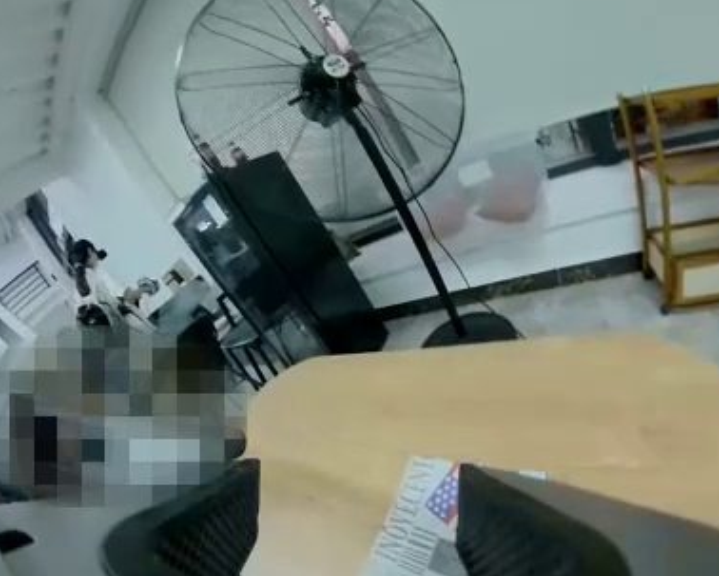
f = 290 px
Estimate the extra distance from the camera to the spot at 130,211 compared with the spot at 244,291. Answer: 80.4 centimeters.
Estimate the extra distance from the camera to the spot at 284,512 compared with the spot at 392,500. Answer: 6.1 centimeters.
Estimate the extra distance from the camera to the spot at 215,223 compared with the spot at 350,97. Answer: 27.2 centimeters.
How far would I have to move to get from the spot at 326,527 to the spot at 350,97 in a straight line? Answer: 92.8 centimeters.
How far does the camera sit from the spot at 326,527? Answer: 31.6 centimeters.
If you stretched a string from the spot at 244,291 straight to the spot at 130,211, how long would it be? Answer: 173.3 centimeters.
distance the spot at 215,223 and the spot at 392,500 Answer: 102.2 centimeters.
